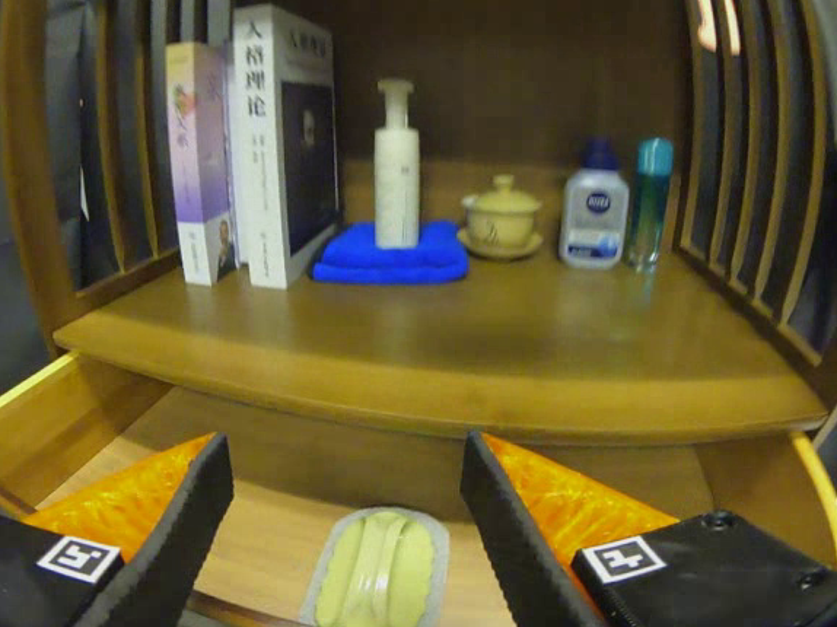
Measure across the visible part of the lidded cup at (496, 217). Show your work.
True size: about 7.3 cm
Edges: (465, 217), (540, 217)
Size in pixels = 540 - 465 = 75 px
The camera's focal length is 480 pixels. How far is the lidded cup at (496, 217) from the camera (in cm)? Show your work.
Distance from the camera = focal length * true size / size in pixels = 480 * 7.3 / 75 = 46.7 cm
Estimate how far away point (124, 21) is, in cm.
37.2
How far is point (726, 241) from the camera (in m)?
0.345
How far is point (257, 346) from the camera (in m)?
0.309
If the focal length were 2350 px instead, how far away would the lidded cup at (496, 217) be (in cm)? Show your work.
Distance from the camera = focal length * true size / size in pixels = 2350 * 7.3 / 75 = 228.7 cm
